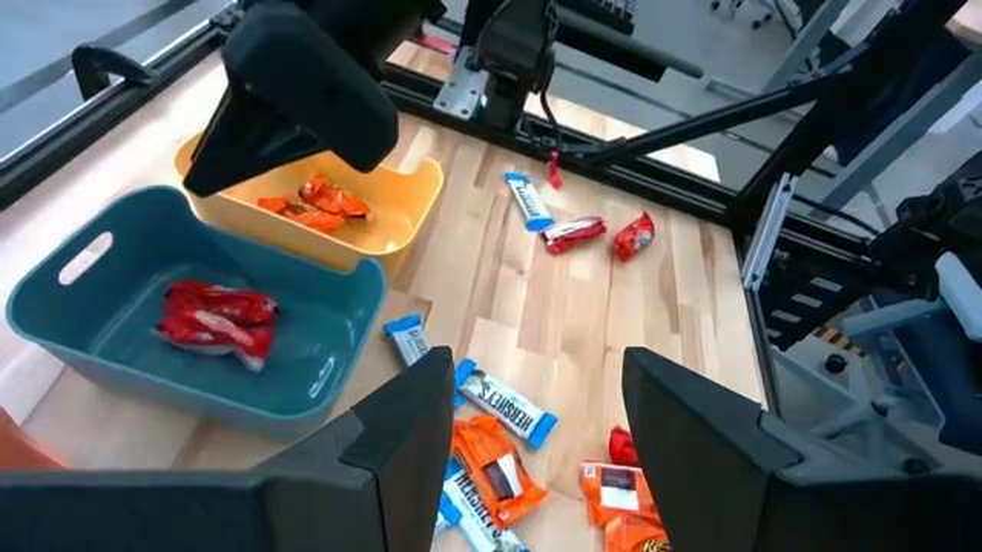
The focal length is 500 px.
Centering the tool tip on the orange bin at pixel <401, 193> calls for a sideways translation of 10.8 centimetres to the left.
Moving straight along its axis, the tool tip reaches the level of the orange bin at pixel <401, 193> after 41.2 centimetres.
